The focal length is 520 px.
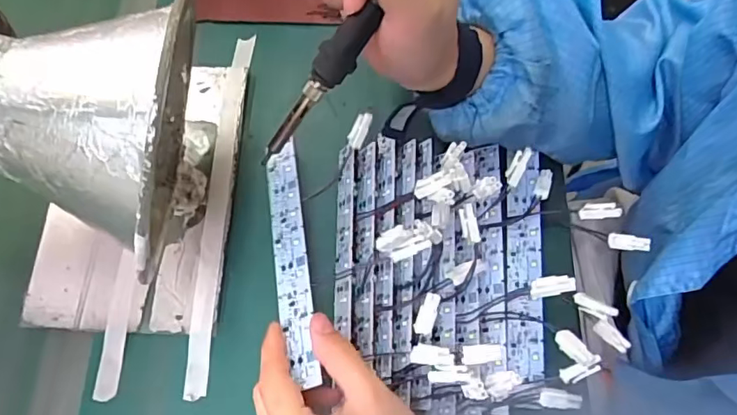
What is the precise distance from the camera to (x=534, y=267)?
0.376 m

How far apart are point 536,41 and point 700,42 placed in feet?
0.417

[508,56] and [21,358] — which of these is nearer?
[508,56]

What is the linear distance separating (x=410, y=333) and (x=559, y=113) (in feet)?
0.595

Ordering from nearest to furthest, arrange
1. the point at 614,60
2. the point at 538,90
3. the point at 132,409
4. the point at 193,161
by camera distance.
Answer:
the point at 538,90 < the point at 614,60 < the point at 193,161 < the point at 132,409

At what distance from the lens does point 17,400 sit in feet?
1.394

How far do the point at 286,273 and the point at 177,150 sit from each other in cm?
12.9

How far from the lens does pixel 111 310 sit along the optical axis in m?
0.371

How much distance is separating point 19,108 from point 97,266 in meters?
0.170

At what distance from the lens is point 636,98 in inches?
14.97

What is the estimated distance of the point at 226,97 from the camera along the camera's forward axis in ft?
1.410

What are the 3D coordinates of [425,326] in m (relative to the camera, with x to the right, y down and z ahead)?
(0.036, 0.075, 0.331)

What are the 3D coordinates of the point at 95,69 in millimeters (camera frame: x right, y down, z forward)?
(-142, -72, 272)

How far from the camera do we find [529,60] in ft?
1.034

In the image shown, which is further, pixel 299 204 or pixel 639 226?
pixel 639 226

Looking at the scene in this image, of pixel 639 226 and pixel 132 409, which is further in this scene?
pixel 132 409

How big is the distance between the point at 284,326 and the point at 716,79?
1.107 feet

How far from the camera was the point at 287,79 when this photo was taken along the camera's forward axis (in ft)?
1.457

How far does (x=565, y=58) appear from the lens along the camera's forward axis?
0.328 metres

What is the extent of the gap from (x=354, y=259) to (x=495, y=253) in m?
0.101

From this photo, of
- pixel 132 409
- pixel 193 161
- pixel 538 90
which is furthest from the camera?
pixel 132 409

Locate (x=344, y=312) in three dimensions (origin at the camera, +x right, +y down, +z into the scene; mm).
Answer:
(-16, 72, 359)

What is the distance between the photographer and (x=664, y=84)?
0.382 metres
